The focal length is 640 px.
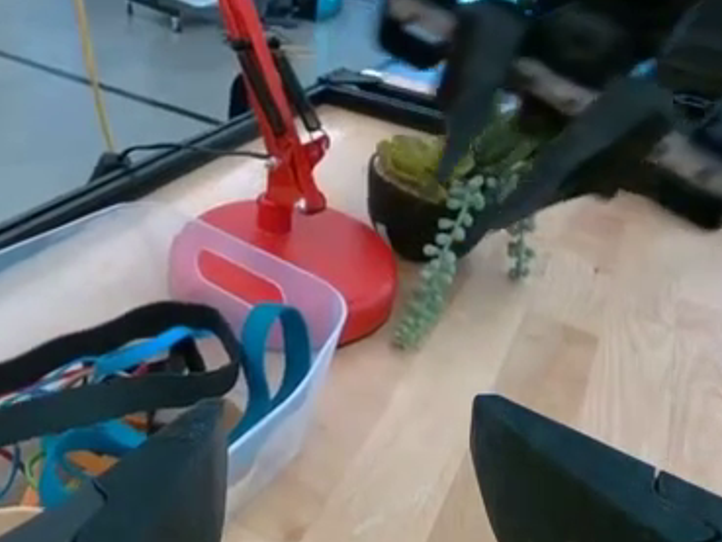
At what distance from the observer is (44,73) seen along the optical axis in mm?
3201

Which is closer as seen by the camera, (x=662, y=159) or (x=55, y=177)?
(x=662, y=159)

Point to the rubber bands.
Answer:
(67, 396)

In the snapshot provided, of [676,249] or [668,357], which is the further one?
[676,249]

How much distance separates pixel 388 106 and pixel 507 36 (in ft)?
1.535

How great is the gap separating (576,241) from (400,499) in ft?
1.104

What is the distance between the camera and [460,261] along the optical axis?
496mm

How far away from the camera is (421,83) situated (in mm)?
832

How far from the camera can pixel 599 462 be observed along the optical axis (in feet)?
0.259

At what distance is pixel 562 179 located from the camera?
27.3 cm

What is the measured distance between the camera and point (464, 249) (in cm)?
46.9

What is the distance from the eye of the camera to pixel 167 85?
3.334 meters

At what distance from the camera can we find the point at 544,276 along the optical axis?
0.500 m

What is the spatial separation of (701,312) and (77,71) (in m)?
3.445

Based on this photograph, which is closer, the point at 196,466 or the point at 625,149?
the point at 196,466

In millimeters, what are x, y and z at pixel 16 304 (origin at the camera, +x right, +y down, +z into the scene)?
(-207, 20, 359)

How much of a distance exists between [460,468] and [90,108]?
3034 millimetres

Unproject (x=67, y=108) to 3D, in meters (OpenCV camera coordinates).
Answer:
(-1.373, -0.761, 2.858)
